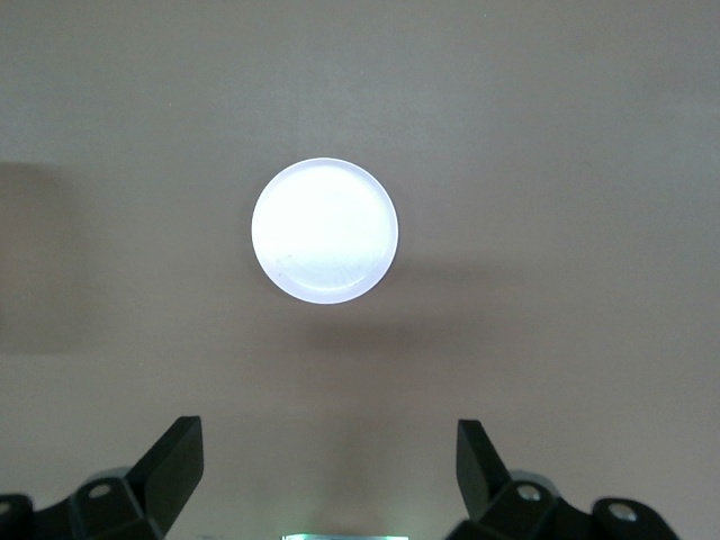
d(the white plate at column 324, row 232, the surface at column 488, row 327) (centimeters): 25.6
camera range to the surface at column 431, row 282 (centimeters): 57.9
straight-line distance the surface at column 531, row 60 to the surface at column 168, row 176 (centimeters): 47.3
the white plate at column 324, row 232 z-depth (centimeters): 56.0
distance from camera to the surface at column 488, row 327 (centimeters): 59.2
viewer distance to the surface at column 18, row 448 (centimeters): 63.0
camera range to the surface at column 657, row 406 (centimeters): 61.4
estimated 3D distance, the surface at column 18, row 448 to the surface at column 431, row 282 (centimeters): 64.3
